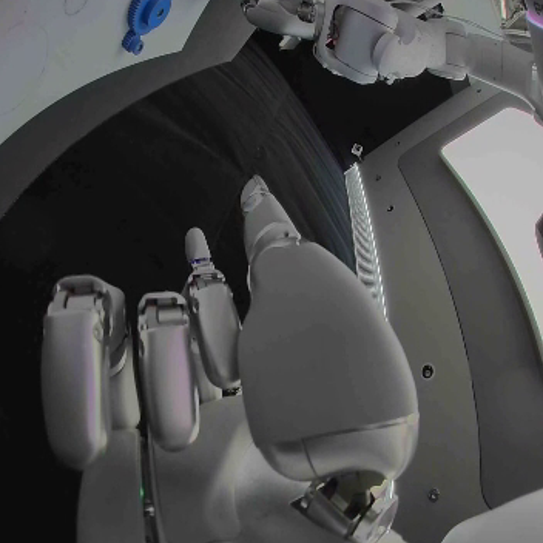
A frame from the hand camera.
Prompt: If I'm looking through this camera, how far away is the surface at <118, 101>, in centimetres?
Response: Roughly 22.1 centimetres

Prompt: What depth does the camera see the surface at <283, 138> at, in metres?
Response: Roughly 1.430 metres

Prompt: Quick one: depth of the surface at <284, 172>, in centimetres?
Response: Roughly 127.6 centimetres

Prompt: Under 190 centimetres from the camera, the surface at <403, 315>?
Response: Yes

